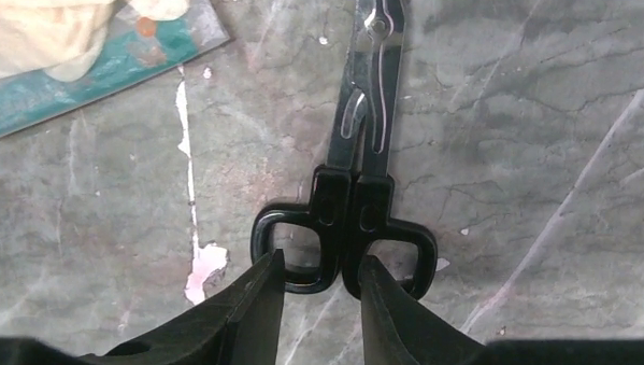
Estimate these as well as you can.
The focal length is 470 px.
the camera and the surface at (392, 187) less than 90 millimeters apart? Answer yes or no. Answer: no
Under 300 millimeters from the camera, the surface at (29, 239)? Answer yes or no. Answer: yes
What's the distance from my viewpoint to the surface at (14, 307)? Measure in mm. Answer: 185 millimeters
